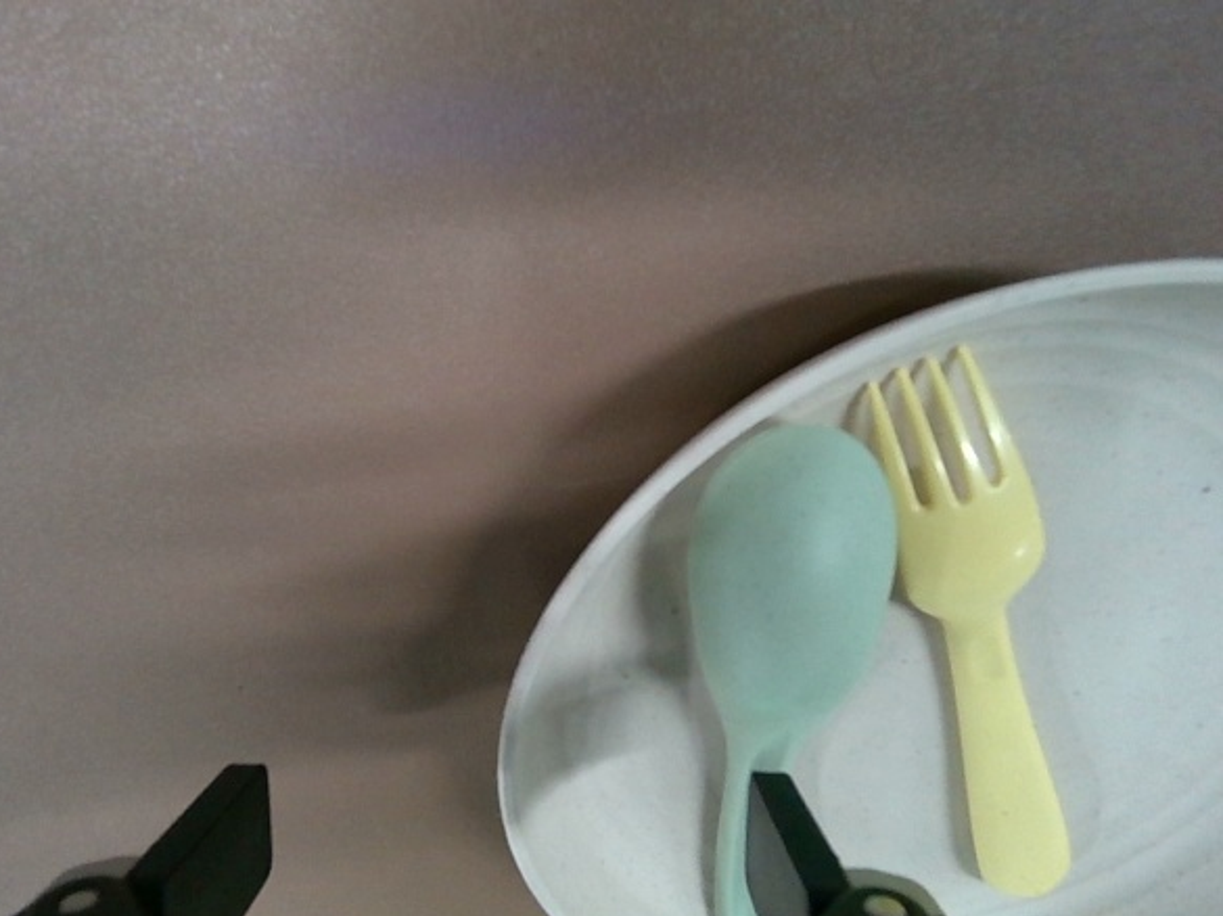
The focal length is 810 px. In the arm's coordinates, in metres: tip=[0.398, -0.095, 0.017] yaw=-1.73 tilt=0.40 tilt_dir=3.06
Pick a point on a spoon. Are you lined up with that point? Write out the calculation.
Spoon: pixel (793, 542)
Going straight down, the gripper lands at: (509, 817)
Offset right in the image ≈ 0.051 m
Offset up in the image ≈ 0.062 m
Image right, in the arm's axes = (cos(yaw), sin(yaw)) = (cos(-1.73), sin(-1.73)) = (-0.159, -0.987)
Image up, in the arm's axes = (-sin(yaw), cos(yaw)) = (0.987, -0.159)
Move = offset right × image right + offset up × image up = 0.051 × (-0.159, -0.987) + 0.062 × (0.987, -0.159) = (0.053, -0.060) m
Goal = tip + move = (0.398, -0.095) + (0.053, -0.060) = (0.451, -0.155) m
Length of the move = √(0.053² + (-0.060)²) = 0.080 m
Lined up (within 0.02 m)? 0.080 ≥ 0.02, so no
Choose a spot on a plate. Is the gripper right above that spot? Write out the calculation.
Plate: pixel (1100, 360)
Going straight down, the gripper lands at: (509, 817)
Offset right in the image ≈ 0.111 m
Offset up in the image ≈ 0.087 m
Image right, in the arm's axes = (cos(yaw), sin(yaw)) = (cos(-1.73), sin(-1.73)) = (-0.159, -0.987)
Image up, in the arm's axes = (-sin(yaw), cos(yaw)) = (0.987, -0.159)
Move = offset right × image right + offset up × image up = 0.111 × (-0.159, -0.987) + 0.087 × (0.987, -0.159) = (0.068, -0.123) m
Goal = tip + move = (0.398, -0.095) + (0.068, -0.123) = (0.466, -0.218) m
Length of the move = √(0.068² + (-0.123)²) = 0.141 m
Lined up (within 0.02 m)? 0.141 ≥ 0.02, so no
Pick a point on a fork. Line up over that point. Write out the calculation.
Fork: pixel (968, 521)
Going straight down, the gripper lands at: (509, 817)
Offset right in the image ≈ 0.086 m
Offset up in the image ≈ 0.060 m
Image right, in the arm's axes = (cos(yaw), sin(yaw)) = (cos(-1.73), sin(-1.73)) = (-0.159, -0.987)
Image up, in the arm's axes = (-sin(yaw), cos(yaw)) = (0.987, -0.159)
Move = offset right × image right + offset up × image up = 0.086 × (-0.159, -0.987) + 0.060 × (0.987, -0.159) = (0.046, -0.094) m
Goal = tip + move = (0.398, -0.095) + (0.046, -0.094) = (0.444, -0.189) m
Length of the move = √(0.046² + (-0.094)²) = 0.105 m
Lined up before moving (within 0.02 m)? 0.105 ≥ 0.02, so no
